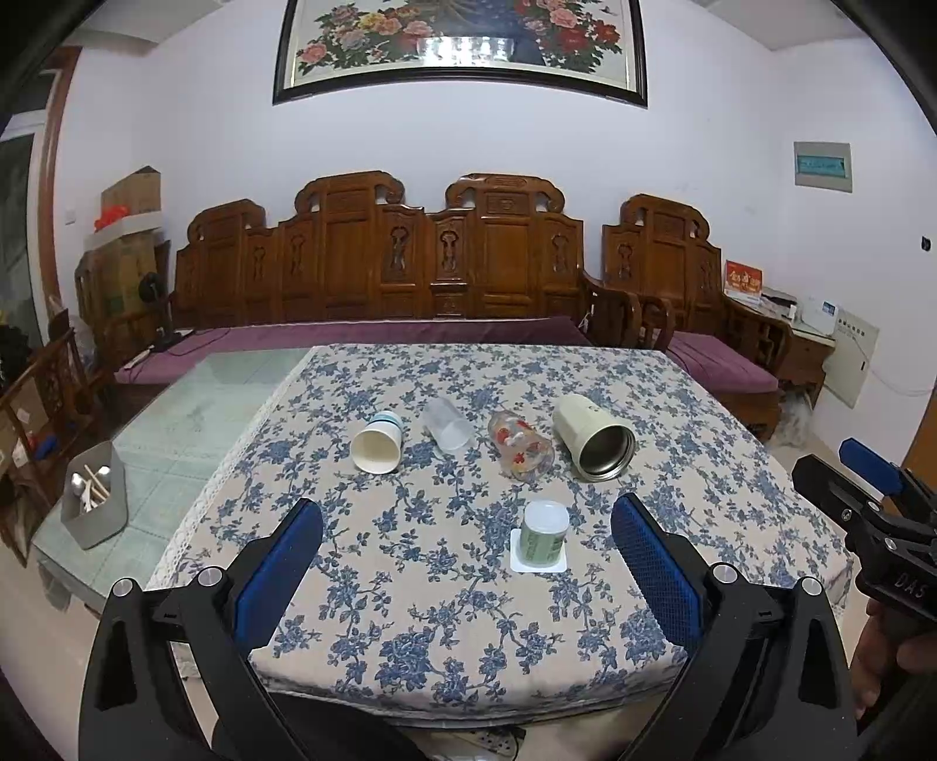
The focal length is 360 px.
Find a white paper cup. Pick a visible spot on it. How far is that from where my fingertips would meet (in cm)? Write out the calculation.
Where the fingertips would meet: pixel (467, 491), depth ≈ 13.1 cm
White paper cup: pixel (379, 445), depth ≈ 47.2 cm
Ahead = object depth - fingertip depth = 47.2 - 13.1 = 34.1 cm
Right of the fingertips ≈ -12.0 cm
Down from the fingertips ≈ 2.9 cm
Distance = √(ahead² + right² + down²) = √(34.1² + (-12.0)² + 2.9²) = 36.3 cm
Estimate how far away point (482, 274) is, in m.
1.496
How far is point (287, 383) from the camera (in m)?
0.717
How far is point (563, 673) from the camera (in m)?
0.244
